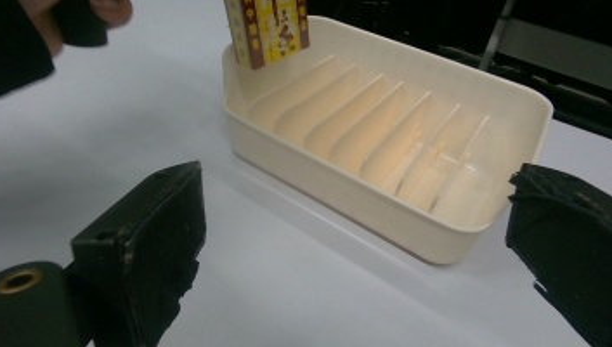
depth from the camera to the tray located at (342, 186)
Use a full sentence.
The tray located at (342, 186) is at a depth of 0.270 m.
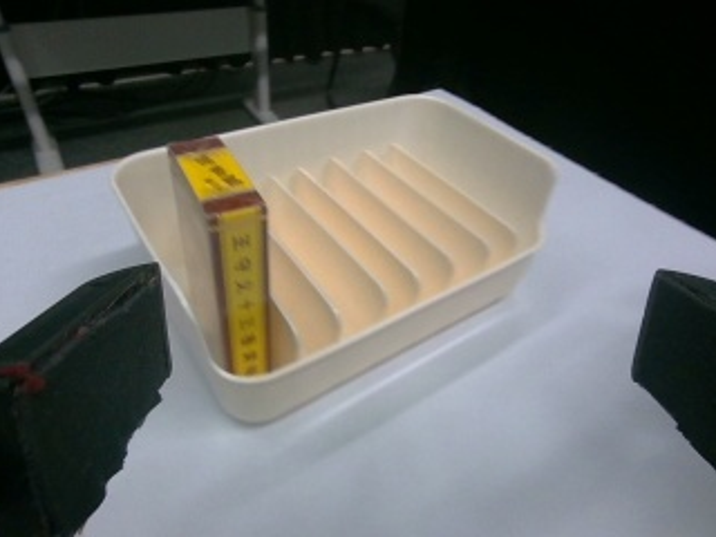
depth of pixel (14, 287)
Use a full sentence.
Pixel (14, 287) is at a depth of 0.308 m.
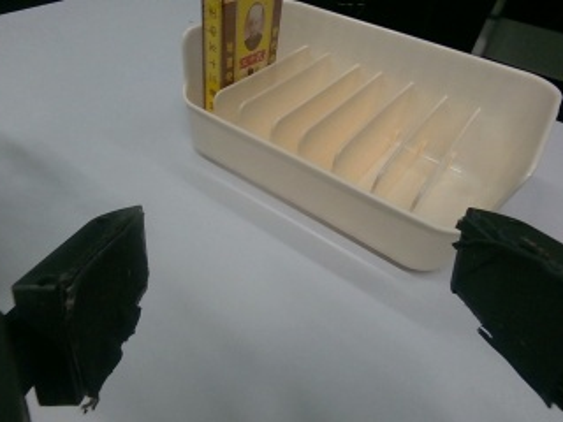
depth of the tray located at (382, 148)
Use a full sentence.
The tray located at (382, 148) is at a depth of 0.317 m.
